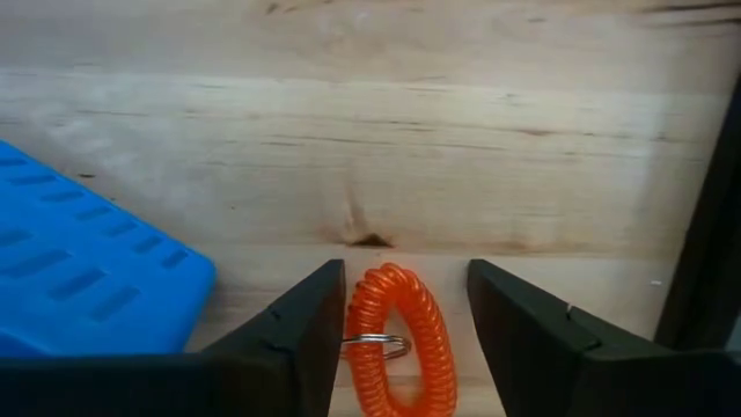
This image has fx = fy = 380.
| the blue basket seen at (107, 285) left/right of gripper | Left. |
